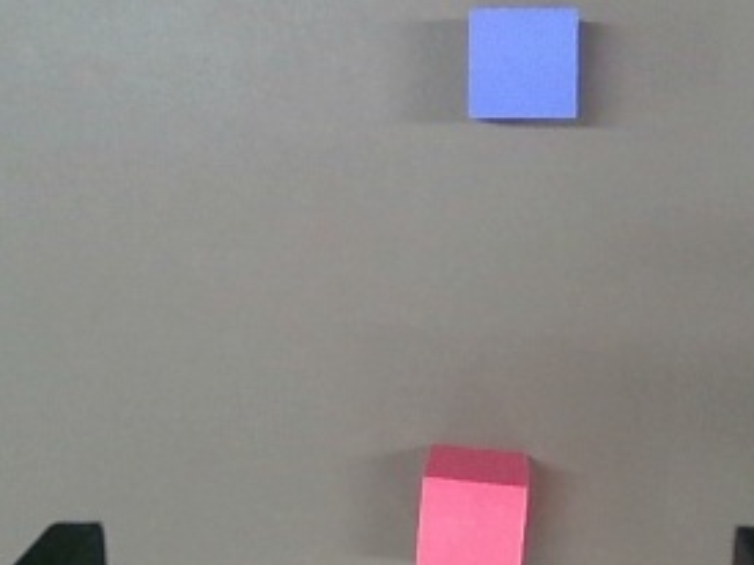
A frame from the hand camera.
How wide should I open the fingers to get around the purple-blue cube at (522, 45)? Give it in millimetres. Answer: 59
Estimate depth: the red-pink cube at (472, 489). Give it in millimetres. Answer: 608
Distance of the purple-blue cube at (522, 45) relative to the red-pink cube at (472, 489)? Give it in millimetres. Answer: 254
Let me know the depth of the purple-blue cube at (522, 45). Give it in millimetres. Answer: 586
